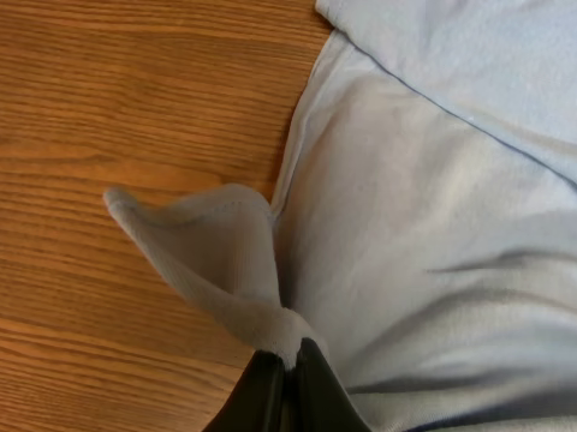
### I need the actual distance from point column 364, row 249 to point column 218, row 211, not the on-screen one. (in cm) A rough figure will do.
Estimated: 10 cm.

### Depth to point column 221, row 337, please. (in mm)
Maybe 258 mm.

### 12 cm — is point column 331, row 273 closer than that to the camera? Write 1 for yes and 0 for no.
0

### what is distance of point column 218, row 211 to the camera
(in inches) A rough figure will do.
It's about 10 in away.

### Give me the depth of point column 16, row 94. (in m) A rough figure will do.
Maybe 0.26 m.

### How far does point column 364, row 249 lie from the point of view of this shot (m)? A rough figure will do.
Maybe 0.24 m.

